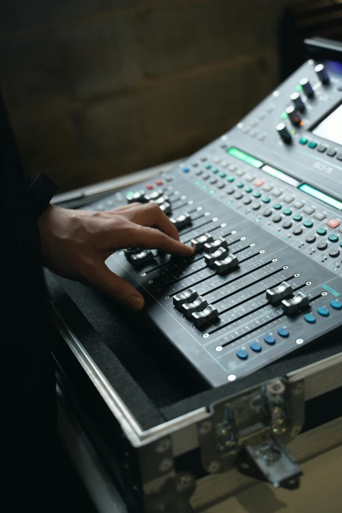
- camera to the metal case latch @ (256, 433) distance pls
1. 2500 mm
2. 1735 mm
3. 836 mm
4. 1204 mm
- 3
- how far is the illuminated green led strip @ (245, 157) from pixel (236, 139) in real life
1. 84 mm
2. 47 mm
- 2
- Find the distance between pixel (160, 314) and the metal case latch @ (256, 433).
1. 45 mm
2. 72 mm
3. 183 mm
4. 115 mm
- 3
